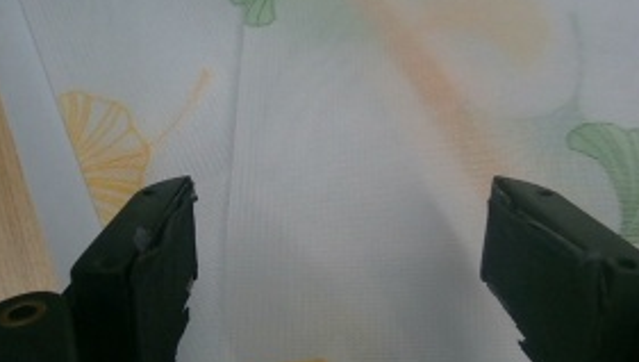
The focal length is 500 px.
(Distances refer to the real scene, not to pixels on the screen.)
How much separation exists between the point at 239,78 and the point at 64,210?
0.193 feet

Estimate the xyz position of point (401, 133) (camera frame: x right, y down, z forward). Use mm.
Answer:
(22, -13, 135)

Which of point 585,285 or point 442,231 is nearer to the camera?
point 585,285

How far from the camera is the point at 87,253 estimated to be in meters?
0.068

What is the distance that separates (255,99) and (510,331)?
0.287ft

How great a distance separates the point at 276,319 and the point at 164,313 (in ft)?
0.145

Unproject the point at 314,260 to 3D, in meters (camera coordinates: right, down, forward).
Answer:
(-0.001, 0.020, 0.122)

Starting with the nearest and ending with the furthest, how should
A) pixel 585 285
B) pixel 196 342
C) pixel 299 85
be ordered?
pixel 585 285 → pixel 196 342 → pixel 299 85

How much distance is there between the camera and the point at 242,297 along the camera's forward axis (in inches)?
4.67

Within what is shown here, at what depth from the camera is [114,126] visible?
0.438 feet

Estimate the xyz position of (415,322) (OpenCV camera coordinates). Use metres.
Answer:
(0.022, 0.033, 0.118)

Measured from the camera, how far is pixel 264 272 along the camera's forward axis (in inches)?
4.76

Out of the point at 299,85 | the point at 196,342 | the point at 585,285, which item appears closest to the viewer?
the point at 585,285

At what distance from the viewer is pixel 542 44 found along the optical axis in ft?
0.478

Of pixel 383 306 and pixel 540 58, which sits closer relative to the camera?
pixel 383 306

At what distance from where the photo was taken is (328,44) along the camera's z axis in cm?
14.4

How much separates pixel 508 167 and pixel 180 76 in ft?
0.305

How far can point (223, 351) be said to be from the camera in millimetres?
114

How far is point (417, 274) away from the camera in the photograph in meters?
0.121

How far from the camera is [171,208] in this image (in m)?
0.084

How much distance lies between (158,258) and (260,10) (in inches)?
3.81

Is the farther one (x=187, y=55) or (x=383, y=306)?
(x=187, y=55)
